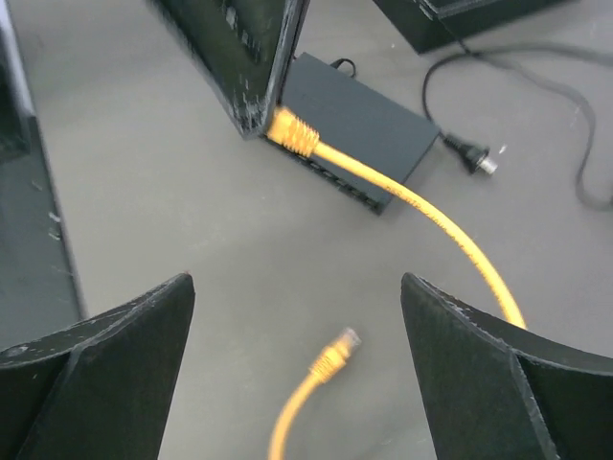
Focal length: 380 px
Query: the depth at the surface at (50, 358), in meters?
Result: The depth is 0.069 m.
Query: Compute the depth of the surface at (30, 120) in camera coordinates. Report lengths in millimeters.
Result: Roughly 362 mm from the viewpoint.
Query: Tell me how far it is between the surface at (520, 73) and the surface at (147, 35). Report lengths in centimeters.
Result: Around 41.8 cm, point to point.
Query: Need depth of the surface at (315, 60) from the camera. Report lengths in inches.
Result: The surface at (315, 60) sits about 14.6 in away.
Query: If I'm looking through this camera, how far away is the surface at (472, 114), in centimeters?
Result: It's roughly 38.4 cm from the lens.
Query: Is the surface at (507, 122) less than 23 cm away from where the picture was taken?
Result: Nope
